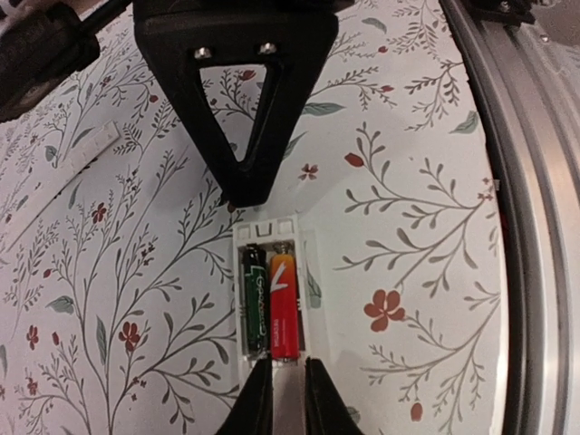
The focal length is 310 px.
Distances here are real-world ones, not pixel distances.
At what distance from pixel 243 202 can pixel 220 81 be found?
0.130 metres

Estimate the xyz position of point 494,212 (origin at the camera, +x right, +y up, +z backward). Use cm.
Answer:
(10.6, 0.1, -13.5)

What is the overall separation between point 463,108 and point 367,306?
0.442 ft

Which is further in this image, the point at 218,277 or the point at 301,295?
the point at 218,277

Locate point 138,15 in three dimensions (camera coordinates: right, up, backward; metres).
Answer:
(-0.045, 0.060, -0.073)

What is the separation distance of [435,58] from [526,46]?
97 millimetres

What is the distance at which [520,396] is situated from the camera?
0.100m

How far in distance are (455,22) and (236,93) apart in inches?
7.83

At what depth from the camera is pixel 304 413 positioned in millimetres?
62

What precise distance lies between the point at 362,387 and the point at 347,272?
0.173 feet

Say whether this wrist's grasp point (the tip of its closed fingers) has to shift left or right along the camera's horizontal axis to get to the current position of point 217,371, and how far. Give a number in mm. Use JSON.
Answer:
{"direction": "left", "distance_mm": 33}

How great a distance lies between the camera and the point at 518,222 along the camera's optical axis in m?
0.133

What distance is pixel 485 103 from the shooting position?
0.542ft

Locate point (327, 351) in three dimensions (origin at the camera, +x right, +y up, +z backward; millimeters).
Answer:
(17, -60, -125)

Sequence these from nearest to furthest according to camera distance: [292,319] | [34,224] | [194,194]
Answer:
[292,319] → [194,194] → [34,224]

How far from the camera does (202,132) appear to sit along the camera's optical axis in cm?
10.5

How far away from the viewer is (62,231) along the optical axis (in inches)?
7.26

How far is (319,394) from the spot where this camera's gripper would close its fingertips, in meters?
0.024

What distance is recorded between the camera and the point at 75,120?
24.0 cm

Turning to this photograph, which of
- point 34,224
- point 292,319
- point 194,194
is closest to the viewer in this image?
point 292,319

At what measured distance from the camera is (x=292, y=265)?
0.396ft

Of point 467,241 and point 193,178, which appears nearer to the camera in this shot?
point 467,241

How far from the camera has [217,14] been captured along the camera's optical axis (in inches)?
3.08

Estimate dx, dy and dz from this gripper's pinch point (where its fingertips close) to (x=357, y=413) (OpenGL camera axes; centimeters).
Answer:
(2.9, -3.3, -1.7)

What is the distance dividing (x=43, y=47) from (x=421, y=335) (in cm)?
18.5

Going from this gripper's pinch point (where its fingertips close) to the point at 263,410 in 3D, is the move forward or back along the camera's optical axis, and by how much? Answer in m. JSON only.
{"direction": "back", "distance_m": 0.027}

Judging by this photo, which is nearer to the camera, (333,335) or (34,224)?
(333,335)
